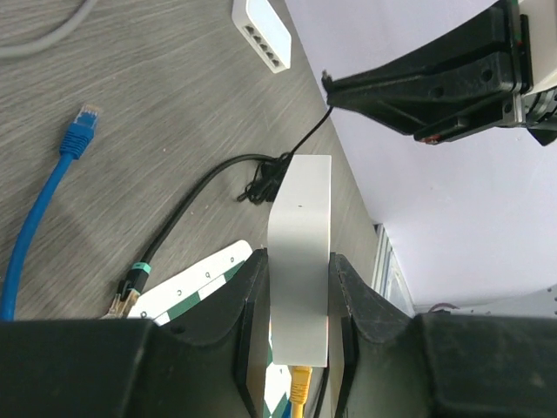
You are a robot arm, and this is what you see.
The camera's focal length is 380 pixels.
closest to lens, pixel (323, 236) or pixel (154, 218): pixel (323, 236)
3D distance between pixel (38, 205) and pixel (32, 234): 0.016 m
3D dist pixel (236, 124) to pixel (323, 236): 0.313 m
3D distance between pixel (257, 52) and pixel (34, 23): 0.295 m
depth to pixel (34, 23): 0.245 m
